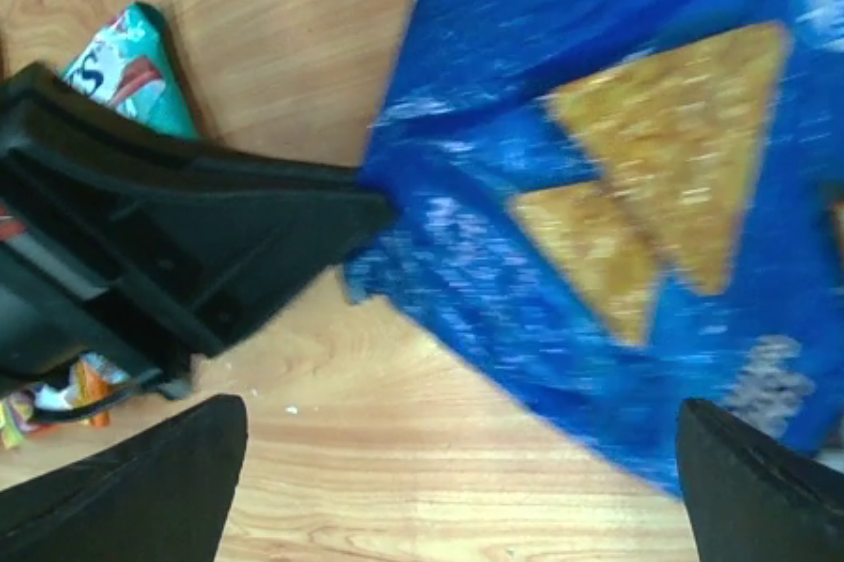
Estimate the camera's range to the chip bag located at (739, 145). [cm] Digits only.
21
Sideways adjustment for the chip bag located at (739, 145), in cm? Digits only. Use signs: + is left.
-8
